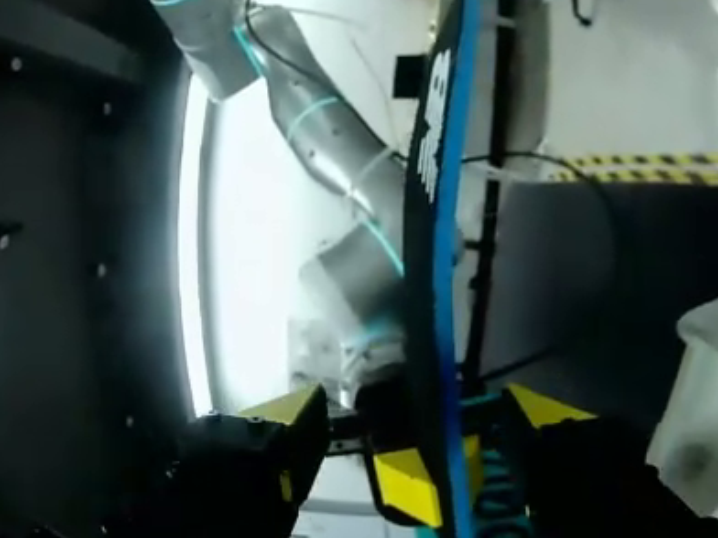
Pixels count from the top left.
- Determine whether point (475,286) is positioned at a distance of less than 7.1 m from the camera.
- Yes
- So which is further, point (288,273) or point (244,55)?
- Point (288,273)
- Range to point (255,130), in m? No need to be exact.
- Around 2.9 m
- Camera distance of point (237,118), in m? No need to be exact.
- Around 2.9 m
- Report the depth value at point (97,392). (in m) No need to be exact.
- Around 2.6 m
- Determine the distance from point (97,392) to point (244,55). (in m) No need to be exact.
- Around 3.3 m
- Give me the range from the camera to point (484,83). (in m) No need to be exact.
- Around 2.9 m
